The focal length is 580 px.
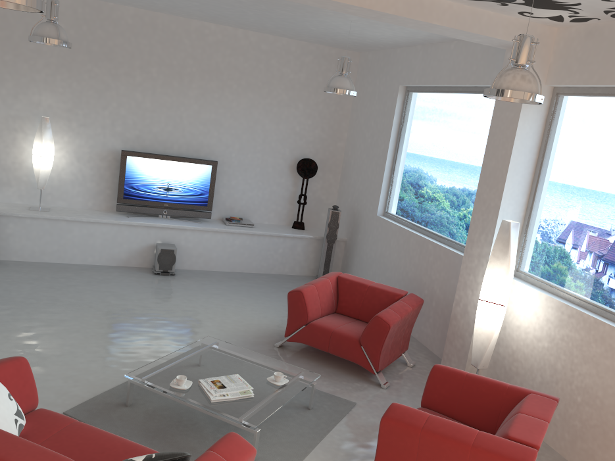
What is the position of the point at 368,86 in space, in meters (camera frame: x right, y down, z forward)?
(0.92, -2.17, 8.78)

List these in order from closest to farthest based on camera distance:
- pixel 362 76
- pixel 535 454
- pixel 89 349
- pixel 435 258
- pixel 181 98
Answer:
pixel 535 454 → pixel 89 349 → pixel 435 258 → pixel 181 98 → pixel 362 76

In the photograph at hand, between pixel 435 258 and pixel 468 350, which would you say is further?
pixel 435 258

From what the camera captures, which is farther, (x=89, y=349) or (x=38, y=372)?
(x=89, y=349)

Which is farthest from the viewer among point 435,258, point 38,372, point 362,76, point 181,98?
point 362,76

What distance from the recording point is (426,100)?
24.4 ft

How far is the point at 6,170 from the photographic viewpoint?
790 cm

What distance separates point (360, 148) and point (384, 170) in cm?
94

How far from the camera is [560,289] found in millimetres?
5104

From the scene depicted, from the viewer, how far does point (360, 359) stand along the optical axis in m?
5.61

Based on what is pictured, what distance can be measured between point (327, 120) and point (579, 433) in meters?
5.98

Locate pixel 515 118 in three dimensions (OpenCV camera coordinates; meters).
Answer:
(1.91, -1.03, 5.35)

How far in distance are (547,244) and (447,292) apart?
4.75ft

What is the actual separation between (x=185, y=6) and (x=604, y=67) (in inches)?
191

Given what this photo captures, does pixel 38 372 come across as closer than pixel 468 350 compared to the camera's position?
Yes

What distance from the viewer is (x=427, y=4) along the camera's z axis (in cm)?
476

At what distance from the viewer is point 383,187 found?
8.15 meters

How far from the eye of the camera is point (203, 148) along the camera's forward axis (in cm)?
870

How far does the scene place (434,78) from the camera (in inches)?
278

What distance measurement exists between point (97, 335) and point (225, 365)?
5.50 ft

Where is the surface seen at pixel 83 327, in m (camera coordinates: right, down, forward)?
(-2.26, 0.98, 5.89)

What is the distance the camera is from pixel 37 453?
2.64 meters

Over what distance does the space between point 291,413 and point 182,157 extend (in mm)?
4711
